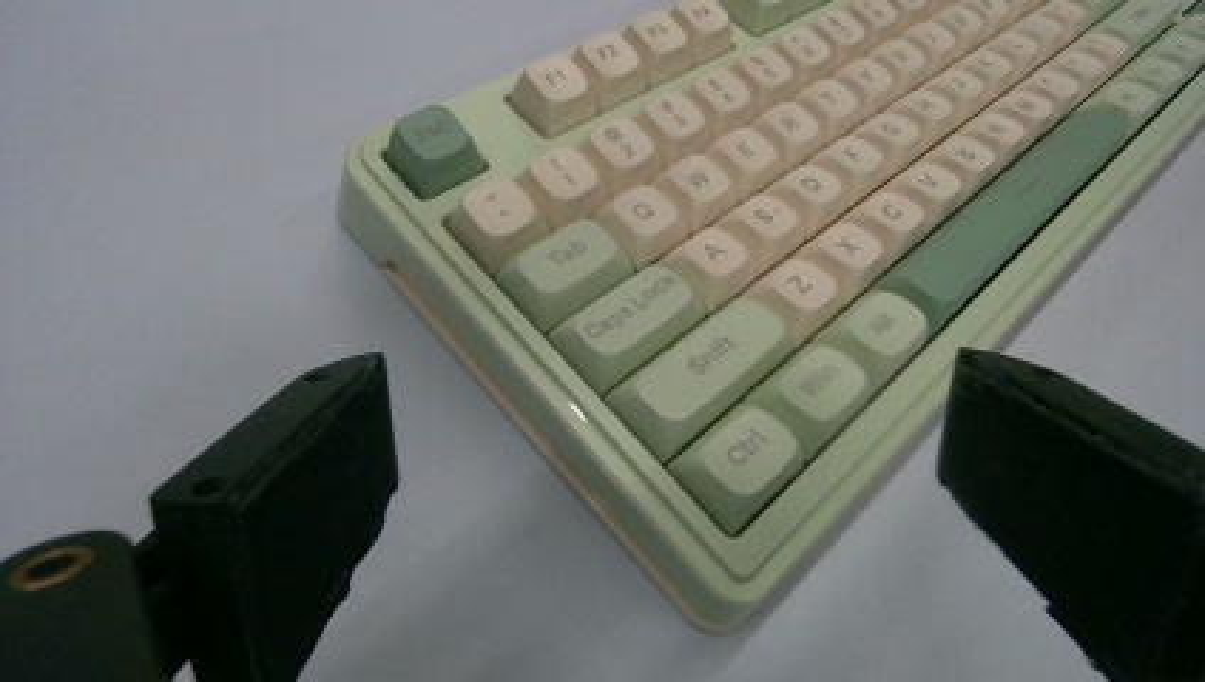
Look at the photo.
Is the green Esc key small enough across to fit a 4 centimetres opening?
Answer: Yes
